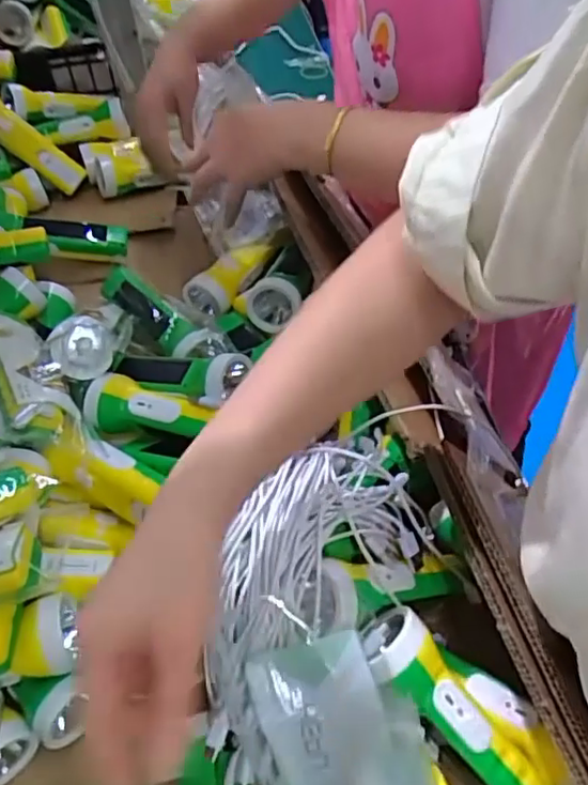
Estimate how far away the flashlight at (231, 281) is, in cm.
72.3
